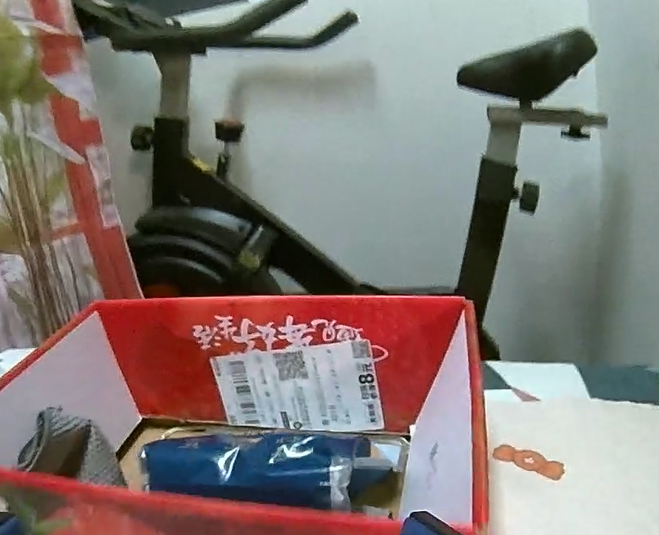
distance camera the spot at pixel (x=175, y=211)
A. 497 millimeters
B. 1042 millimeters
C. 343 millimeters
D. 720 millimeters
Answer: B
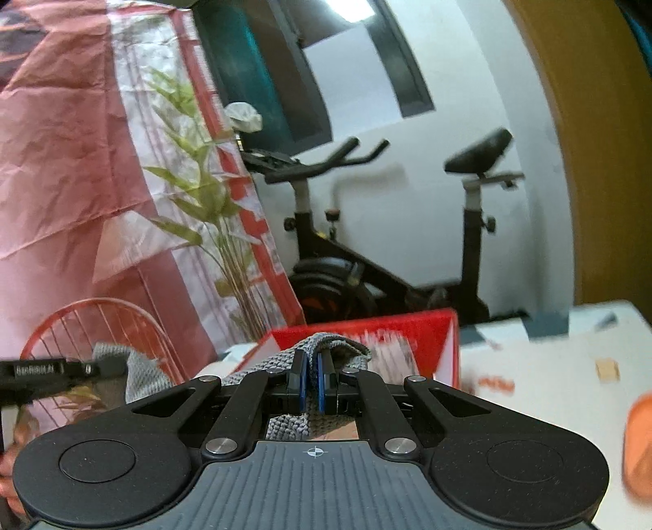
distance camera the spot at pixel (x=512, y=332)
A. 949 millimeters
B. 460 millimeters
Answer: B
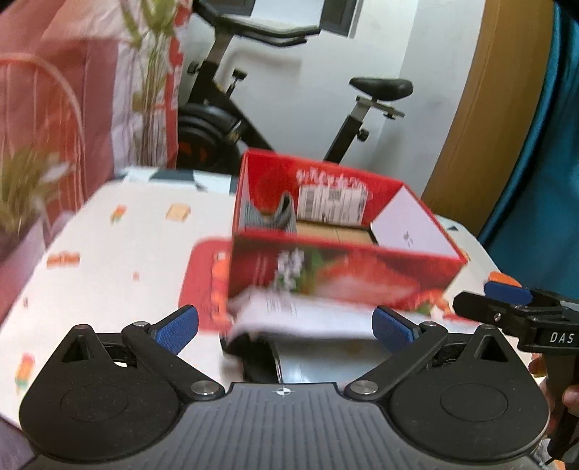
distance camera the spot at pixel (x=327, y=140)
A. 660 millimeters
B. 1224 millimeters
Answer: B
